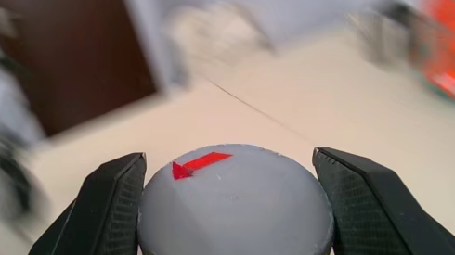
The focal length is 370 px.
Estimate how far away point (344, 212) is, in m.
0.081
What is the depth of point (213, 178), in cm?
9.3
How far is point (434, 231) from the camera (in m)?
0.061
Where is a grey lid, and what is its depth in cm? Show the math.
Pixel: (234, 222)
Endpoints: (137, 229), (333, 229)
Size in the image = 333 - 137 = 196 px
Real size ≈ 4.3 cm
Depth = focal length × real size / size in the image = 370 × 4.3 / 196 = 8.1 cm
